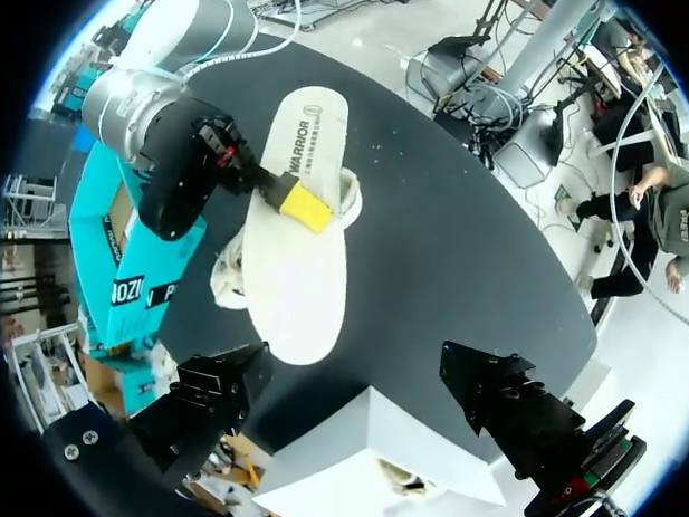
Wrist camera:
camera to the spot at [556, 252] distance pls
(in cm) Return JSON.
Answer:
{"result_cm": 92.9}
distance from the spot at [556, 252] to the spot at [535, 197] in cm? Return JSON.
Answer:
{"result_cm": 34.5}
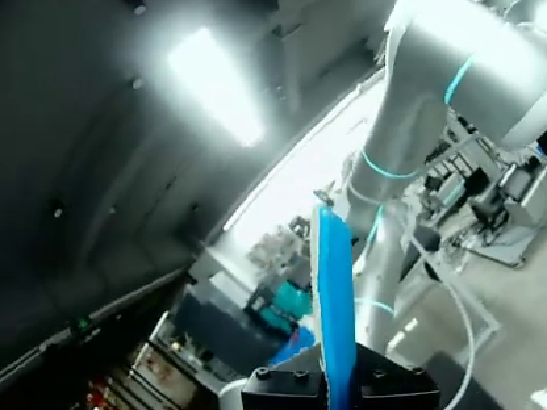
camera to the spot at [295, 204] distance pls
(in cm) Return JSON.
Answer:
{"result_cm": 453.2}
distance from the spot at [316, 167] to the spot at [296, 157] in cm? Return JSON.
Answer:
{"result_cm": 36.4}
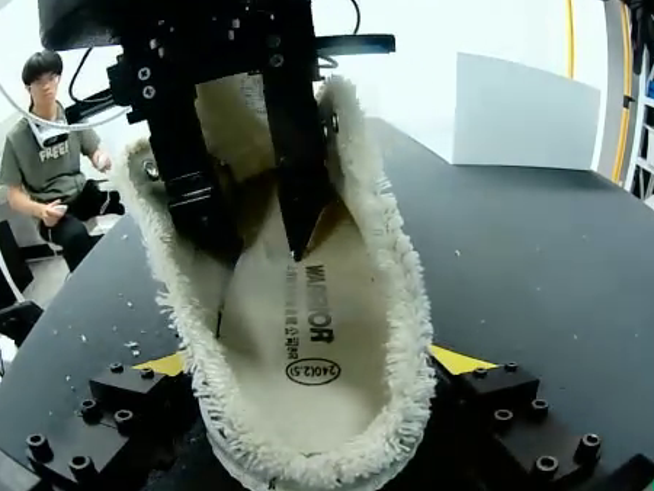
camera to the spot at [380, 12] distance pls
(in cm) Return JSON.
Answer:
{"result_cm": 114.2}
distance from the spot at [570, 259] to the spot at [523, 195] in cm? Return JSON.
Answer:
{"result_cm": 11.6}
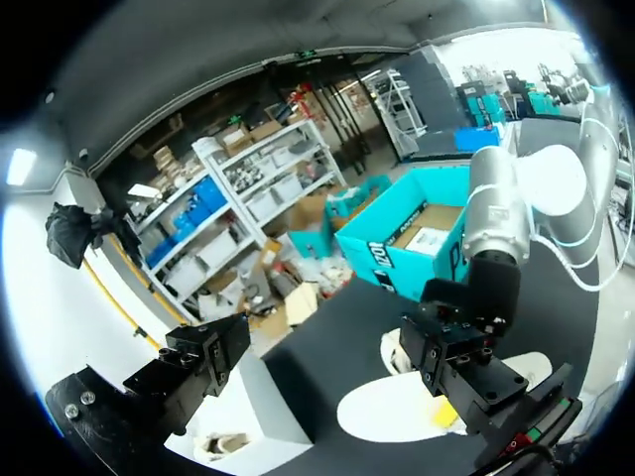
camera to the spot at [247, 306] distance pls
(in cm) Return JSON.
Answer:
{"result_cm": 179.8}
distance from the spot at [300, 88] to the spot at [247, 306] in cm? Return JSON.
Answer:
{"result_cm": 253.2}
